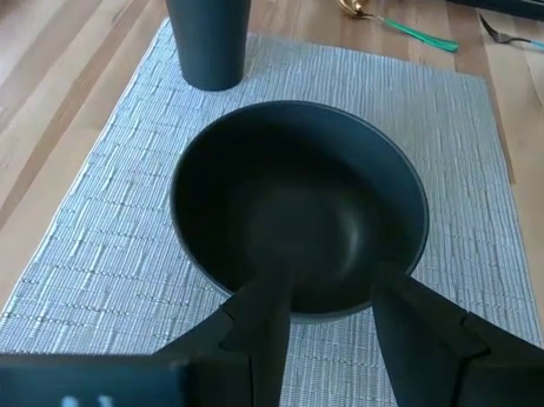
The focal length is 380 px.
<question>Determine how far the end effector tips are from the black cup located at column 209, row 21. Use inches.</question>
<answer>10.8 inches.</answer>
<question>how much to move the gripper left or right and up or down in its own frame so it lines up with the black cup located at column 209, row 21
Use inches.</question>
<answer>Left 3.4 inches, up 3.8 inches.</answer>
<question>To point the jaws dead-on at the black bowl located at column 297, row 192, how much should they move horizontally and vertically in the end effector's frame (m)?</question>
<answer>Left 0.016 metres, down 0.029 metres.</answer>
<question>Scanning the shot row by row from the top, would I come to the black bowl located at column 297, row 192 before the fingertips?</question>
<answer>Yes.</answer>
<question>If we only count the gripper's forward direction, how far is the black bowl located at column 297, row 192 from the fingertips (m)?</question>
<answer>0.188 metres.</answer>
